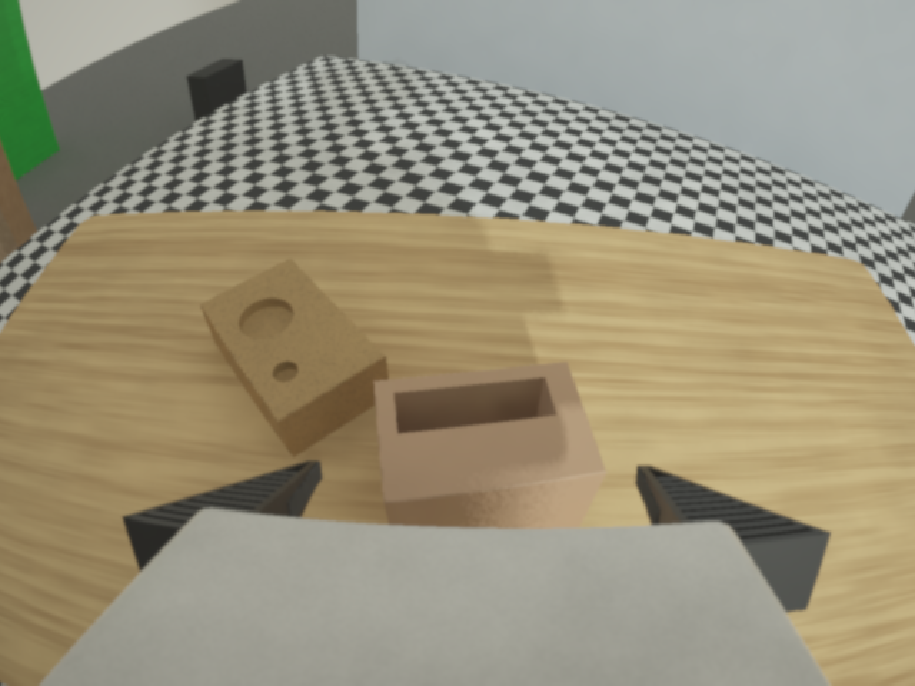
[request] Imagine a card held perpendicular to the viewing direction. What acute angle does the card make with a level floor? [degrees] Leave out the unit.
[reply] 43
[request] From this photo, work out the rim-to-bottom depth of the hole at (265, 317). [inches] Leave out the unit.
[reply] 0.2
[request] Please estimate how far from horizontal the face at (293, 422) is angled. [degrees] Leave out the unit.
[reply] 89
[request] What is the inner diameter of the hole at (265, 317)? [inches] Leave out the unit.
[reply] 1.1
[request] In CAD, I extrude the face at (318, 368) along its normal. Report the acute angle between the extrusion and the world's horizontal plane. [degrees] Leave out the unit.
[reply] 90
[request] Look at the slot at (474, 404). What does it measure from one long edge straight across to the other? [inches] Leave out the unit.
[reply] 0.7
